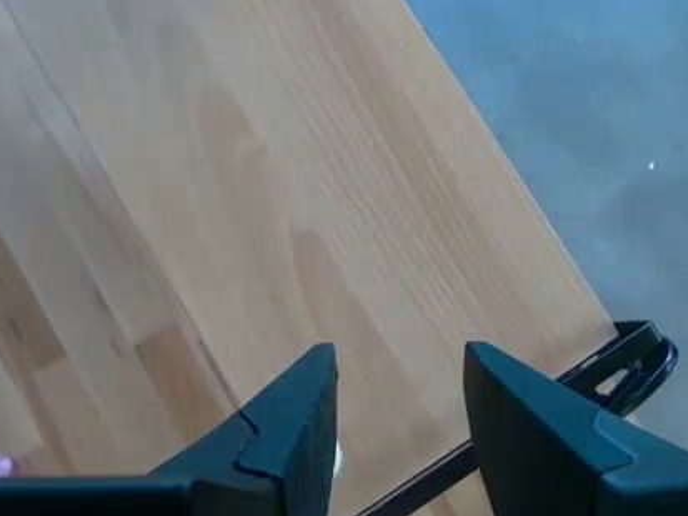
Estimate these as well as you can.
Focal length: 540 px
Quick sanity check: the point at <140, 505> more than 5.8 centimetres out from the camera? No.
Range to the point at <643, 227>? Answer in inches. About 53.0 inches.
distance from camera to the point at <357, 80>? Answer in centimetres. About 30.9 centimetres.
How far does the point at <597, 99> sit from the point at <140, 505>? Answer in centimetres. About 157.1 centimetres.
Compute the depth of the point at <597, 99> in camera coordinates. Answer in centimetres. About 138.8 centimetres.
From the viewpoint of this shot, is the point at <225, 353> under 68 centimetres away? Yes.
